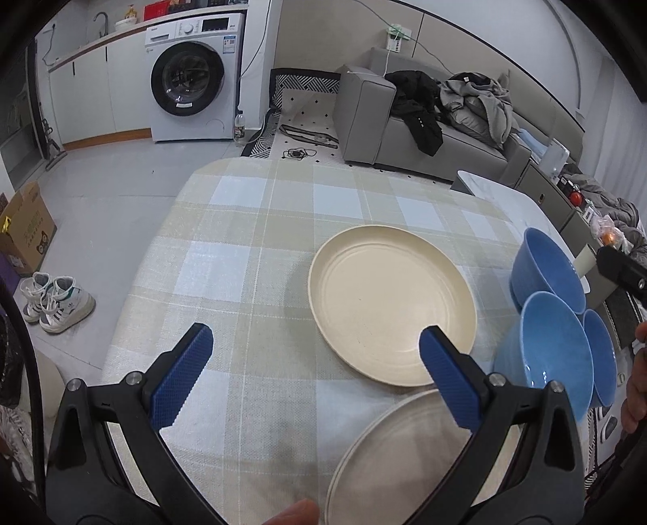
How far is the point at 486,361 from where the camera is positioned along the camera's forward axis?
267mm

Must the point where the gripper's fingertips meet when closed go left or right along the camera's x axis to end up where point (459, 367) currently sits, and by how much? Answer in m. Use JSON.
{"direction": "right", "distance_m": 0.056}

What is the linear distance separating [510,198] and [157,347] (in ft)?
4.803

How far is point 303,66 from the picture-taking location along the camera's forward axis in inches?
68.27

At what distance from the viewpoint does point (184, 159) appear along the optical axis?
1610 millimetres

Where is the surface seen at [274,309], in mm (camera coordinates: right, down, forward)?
(-45, 63, 284)

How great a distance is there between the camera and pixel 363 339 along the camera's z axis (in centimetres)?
27.4

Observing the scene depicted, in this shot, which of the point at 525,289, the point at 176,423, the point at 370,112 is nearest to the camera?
the point at 176,423

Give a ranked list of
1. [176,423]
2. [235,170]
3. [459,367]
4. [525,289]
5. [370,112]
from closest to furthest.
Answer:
[459,367], [176,423], [525,289], [235,170], [370,112]

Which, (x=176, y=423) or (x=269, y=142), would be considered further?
(x=269, y=142)

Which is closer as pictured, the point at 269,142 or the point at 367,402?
the point at 367,402

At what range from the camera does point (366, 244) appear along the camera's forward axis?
37.7 centimetres

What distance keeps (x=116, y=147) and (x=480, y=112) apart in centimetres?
333.3

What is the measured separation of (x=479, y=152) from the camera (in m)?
1.489

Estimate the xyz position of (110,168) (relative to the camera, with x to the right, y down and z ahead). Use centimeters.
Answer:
(-171.3, -74.1, 147.4)

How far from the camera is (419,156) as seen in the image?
157.4cm

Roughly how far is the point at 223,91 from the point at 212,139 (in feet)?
1.501

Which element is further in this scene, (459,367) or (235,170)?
(235,170)

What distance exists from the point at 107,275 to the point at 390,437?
1259 millimetres

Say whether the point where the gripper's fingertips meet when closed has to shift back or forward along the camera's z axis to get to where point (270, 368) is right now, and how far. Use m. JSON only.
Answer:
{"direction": "forward", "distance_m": 0.106}

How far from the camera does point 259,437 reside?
18.6cm

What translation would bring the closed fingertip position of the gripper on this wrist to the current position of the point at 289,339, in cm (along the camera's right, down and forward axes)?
(-2.6, 5.8, 13.2)

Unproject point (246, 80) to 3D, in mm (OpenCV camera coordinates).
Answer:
(-472, -1248, 1398)

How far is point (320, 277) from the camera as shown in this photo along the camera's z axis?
0.319m

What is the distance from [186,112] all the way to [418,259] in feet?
6.285

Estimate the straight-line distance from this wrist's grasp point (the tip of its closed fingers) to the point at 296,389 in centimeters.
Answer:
14.0

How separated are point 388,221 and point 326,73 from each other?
7.015 feet
